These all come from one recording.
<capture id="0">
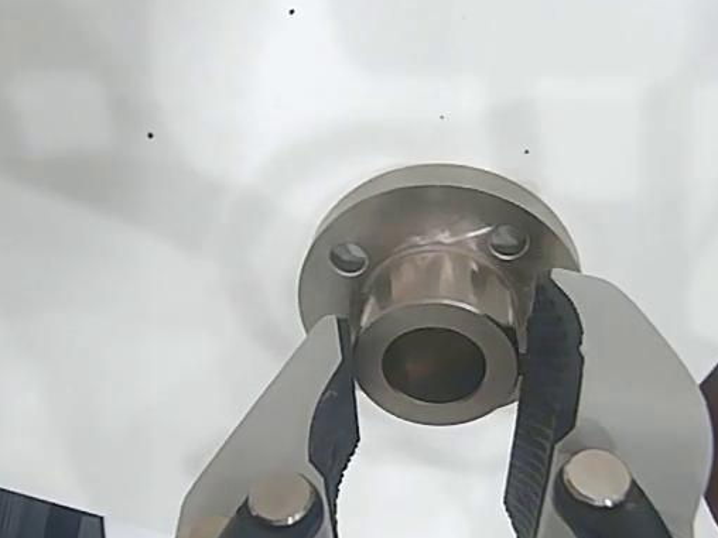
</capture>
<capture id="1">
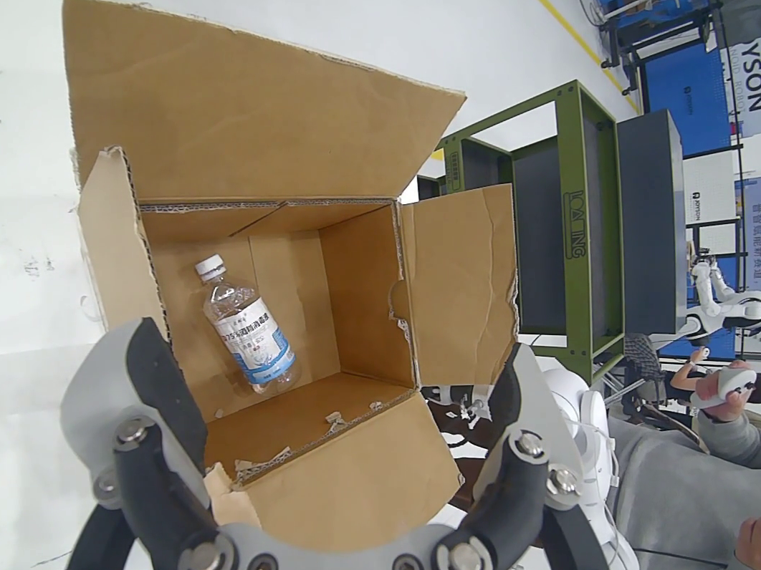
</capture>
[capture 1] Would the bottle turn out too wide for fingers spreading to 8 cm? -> no
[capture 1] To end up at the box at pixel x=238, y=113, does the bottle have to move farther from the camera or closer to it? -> closer
